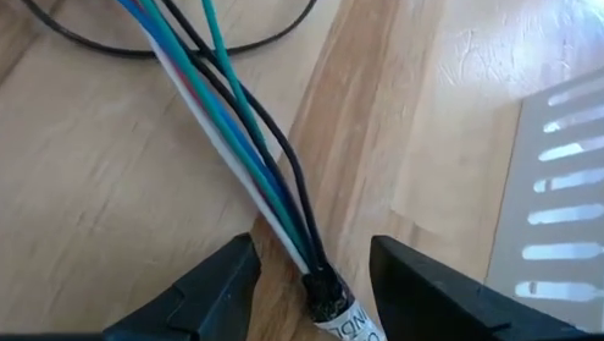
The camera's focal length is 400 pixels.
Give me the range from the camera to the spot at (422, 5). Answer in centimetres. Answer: I'd estimate 15.5cm.
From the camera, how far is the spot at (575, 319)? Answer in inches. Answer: That's 5.0in.
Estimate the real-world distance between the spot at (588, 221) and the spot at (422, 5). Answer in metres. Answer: Close to 0.097m.
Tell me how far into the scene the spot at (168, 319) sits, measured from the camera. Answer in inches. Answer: I'd estimate 2.3in.
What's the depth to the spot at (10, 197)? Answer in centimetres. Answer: Estimated at 7.9cm.
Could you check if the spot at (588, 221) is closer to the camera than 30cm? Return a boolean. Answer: True
